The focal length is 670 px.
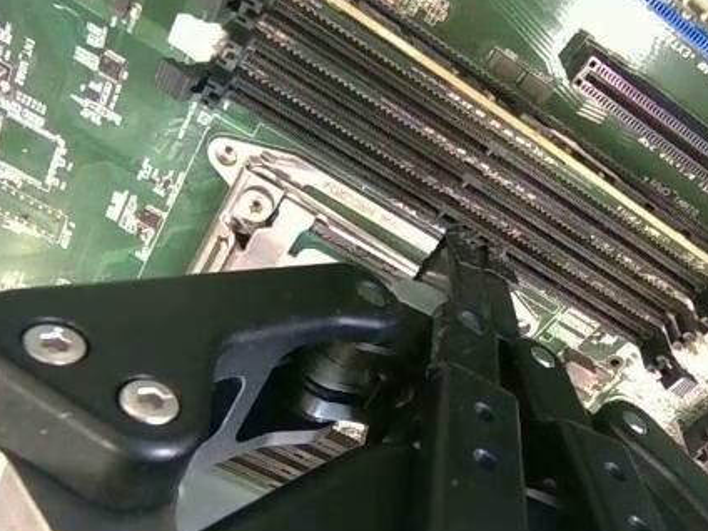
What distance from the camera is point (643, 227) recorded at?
0.548 feet

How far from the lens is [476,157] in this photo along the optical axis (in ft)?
0.537

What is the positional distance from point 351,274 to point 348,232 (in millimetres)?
65

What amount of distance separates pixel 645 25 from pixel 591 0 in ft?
0.044

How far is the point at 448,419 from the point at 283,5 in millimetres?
104

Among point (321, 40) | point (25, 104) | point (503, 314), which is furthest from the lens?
point (25, 104)

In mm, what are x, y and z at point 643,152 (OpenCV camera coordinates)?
(71, -28, 158)

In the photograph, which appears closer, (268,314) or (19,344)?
(19,344)

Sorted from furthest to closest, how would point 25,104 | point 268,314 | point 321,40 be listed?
point 25,104, point 321,40, point 268,314

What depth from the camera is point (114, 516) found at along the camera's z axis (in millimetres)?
69

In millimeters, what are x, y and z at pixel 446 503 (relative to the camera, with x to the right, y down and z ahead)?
(10, 26, 70)

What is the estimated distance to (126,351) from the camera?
0.077 metres

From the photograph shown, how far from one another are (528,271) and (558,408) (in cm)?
7.6

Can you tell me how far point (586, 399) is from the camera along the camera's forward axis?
0.656 ft

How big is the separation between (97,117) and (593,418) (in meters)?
0.139

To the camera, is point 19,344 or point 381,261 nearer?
point 19,344

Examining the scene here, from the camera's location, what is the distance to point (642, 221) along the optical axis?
166mm

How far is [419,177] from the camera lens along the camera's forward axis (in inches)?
6.67

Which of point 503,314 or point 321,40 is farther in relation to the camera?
point 321,40

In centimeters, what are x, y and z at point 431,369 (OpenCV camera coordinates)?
(1.2, 1.6, 9.9)

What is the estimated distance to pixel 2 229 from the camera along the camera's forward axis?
199 millimetres

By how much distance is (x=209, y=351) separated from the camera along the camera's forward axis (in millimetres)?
82

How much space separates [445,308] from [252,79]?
0.076 m
